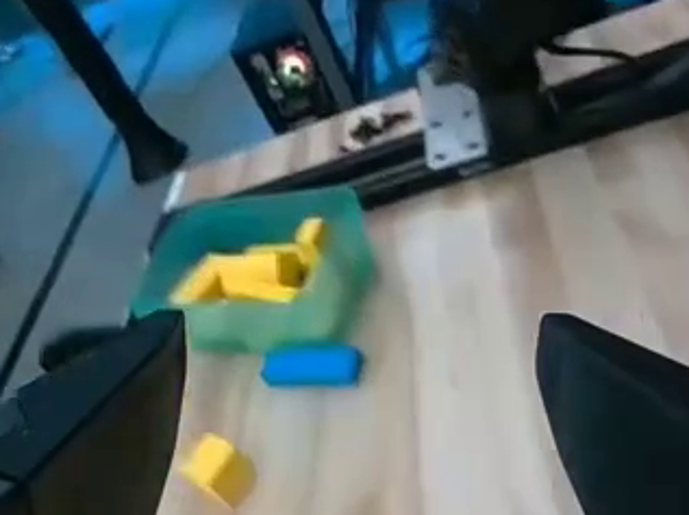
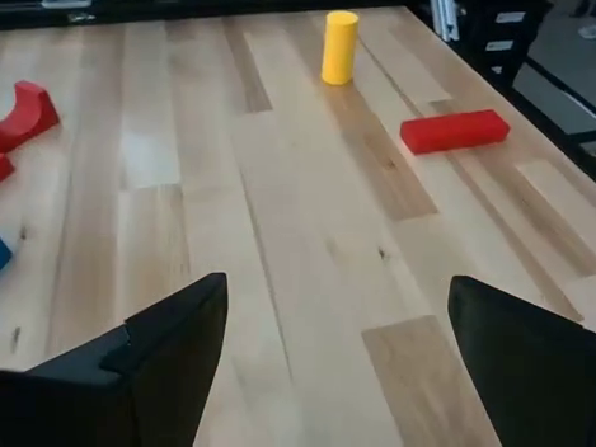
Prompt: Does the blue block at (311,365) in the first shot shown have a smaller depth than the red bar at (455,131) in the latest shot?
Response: Nope

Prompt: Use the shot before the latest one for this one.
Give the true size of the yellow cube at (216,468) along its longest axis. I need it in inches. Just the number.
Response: 1.9

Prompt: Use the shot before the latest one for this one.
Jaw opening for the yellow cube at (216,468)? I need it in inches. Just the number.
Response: 1.3

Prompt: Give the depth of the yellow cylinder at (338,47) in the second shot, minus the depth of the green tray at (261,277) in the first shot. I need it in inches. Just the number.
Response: -8.1

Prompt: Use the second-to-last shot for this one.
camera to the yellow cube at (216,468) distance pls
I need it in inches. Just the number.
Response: 17.9

